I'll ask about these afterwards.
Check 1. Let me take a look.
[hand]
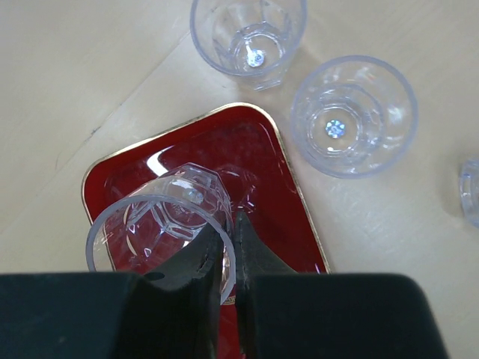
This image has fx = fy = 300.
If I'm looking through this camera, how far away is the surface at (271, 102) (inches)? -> 9 inches
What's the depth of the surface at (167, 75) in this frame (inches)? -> 10 inches
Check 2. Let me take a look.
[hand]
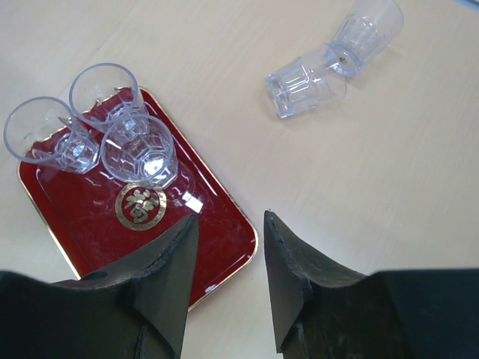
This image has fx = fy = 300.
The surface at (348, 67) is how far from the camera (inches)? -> 13 inches
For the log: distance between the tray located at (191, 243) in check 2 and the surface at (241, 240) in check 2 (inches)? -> 7 inches
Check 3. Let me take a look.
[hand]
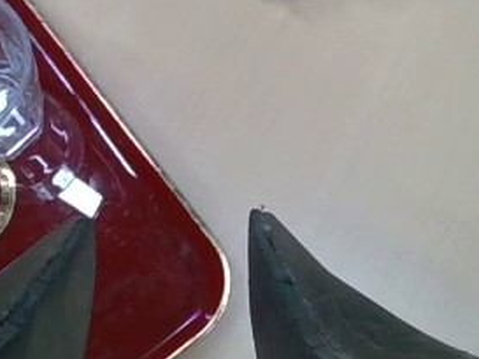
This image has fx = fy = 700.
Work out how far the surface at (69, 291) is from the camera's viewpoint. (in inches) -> 5 inches
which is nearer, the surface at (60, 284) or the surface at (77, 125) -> the surface at (60, 284)
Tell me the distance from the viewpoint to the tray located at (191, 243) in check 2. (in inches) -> 5 inches
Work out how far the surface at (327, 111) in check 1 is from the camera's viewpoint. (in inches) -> 9 inches
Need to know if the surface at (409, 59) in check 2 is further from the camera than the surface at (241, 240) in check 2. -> yes
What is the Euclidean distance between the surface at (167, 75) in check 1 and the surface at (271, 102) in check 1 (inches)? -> 3 inches
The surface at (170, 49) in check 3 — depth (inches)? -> 13 inches
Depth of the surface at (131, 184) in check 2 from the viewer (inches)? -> 13 inches
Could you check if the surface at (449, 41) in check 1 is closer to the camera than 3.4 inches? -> no
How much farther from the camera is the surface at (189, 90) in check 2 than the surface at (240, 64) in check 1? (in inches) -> 5 inches
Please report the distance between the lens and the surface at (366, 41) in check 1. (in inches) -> 8 inches
